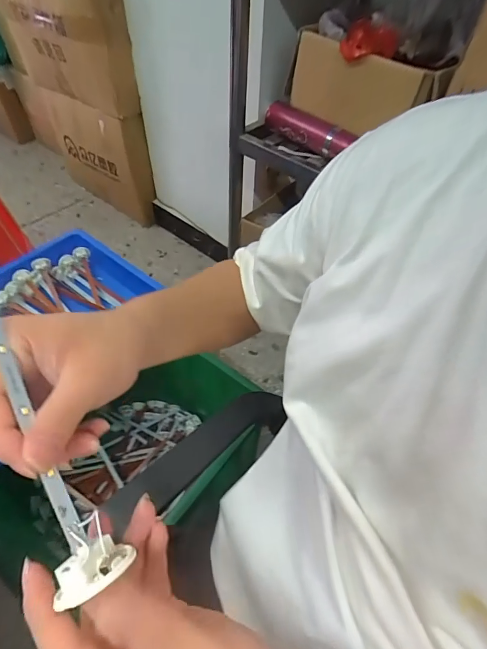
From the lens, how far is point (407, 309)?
220 mm

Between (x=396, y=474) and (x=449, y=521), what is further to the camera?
(x=396, y=474)

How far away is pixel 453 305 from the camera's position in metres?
0.198

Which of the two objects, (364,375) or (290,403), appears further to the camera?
(290,403)

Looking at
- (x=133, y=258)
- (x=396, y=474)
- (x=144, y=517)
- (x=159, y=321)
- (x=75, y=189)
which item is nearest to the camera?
(x=144, y=517)

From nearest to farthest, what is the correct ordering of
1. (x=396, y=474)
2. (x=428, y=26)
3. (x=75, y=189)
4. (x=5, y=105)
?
(x=396, y=474)
(x=428, y=26)
(x=75, y=189)
(x=5, y=105)

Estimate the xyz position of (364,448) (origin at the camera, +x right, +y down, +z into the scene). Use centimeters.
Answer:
(8.7, 9.0, 27.3)

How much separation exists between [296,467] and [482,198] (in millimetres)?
311

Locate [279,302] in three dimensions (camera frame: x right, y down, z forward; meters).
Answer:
(0.036, -0.022, 0.381)

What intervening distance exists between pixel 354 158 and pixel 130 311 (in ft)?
0.616

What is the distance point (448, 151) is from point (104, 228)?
167.2 cm

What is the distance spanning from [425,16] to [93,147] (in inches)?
48.89

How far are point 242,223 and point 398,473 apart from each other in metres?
0.805

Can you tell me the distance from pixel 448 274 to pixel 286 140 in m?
0.805

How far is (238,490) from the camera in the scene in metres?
0.423

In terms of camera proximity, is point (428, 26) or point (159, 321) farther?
point (428, 26)

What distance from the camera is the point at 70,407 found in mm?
197

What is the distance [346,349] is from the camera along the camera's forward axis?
0.254m

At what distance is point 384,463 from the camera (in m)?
0.257

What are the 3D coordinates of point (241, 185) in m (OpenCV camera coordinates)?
(-0.006, -0.391, 1.059)

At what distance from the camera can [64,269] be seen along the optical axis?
89.5 centimetres

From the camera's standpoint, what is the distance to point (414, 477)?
0.235 m

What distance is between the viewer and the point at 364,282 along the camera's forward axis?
0.241m
